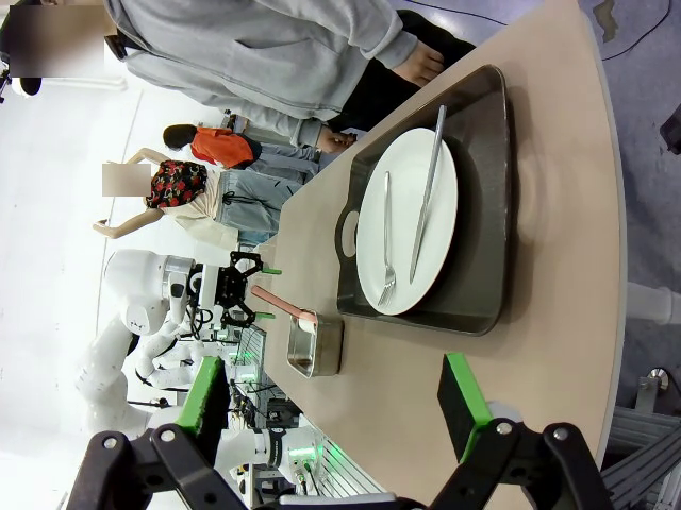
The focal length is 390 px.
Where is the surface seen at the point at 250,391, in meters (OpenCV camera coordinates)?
(-0.538, 0.769, 2.155)

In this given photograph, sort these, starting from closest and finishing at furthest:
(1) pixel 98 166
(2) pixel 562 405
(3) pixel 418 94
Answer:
(2) pixel 562 405 < (3) pixel 418 94 < (1) pixel 98 166

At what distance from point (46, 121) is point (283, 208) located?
4905 mm

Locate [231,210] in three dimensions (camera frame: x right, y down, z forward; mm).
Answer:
(-572, -264, 1941)

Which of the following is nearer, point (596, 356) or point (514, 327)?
point (596, 356)

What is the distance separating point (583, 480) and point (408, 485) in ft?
1.400

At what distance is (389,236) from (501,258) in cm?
24.0

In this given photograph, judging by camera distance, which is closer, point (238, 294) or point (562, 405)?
point (562, 405)

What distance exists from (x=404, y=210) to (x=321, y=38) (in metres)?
0.402

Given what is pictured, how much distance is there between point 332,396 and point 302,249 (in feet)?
1.446

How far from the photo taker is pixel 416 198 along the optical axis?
50.6cm

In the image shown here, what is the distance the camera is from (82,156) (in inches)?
161.77

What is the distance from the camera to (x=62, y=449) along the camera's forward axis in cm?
364.8

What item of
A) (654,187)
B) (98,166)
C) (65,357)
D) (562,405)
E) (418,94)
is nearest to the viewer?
(562,405)

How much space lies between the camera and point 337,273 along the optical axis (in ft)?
2.526

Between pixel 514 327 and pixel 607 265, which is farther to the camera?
pixel 514 327

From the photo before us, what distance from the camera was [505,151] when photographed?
1.127 feet

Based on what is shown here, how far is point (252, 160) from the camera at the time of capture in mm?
4173

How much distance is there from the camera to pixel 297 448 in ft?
3.522

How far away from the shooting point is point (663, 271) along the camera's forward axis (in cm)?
81.3

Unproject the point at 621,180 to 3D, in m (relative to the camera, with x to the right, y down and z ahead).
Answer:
(0.223, -0.065, 0.246)

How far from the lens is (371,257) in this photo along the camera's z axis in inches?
23.40

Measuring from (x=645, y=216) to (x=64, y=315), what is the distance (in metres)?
5.346
